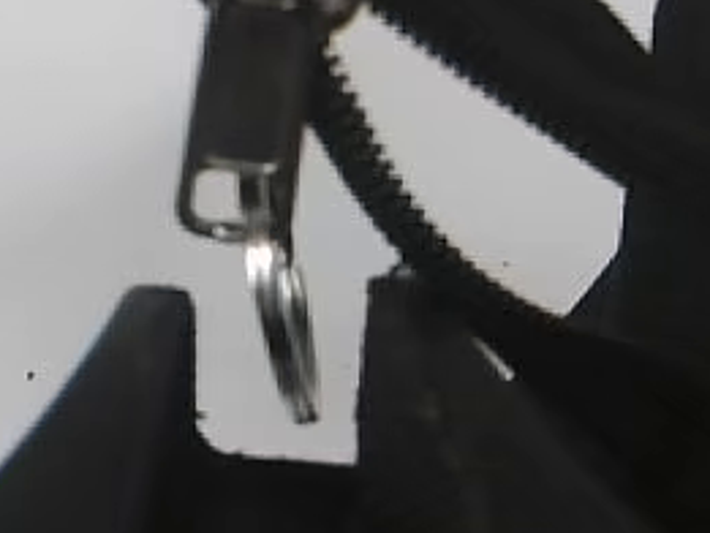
What is the true 3D distance from the spot at [466, 28] to the spot at [1, 403] (centimeters)? Round it. Return JSON.
Answer: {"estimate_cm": 26}
From the camera, how far is the spot at [107, 33] (centimeters)? Round it. Return JSON.
Answer: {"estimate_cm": 38}
How far into the scene is the spot at [452, 411], counting from the camera (centimeters)? Round it. Return JSON.
Answer: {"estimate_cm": 10}
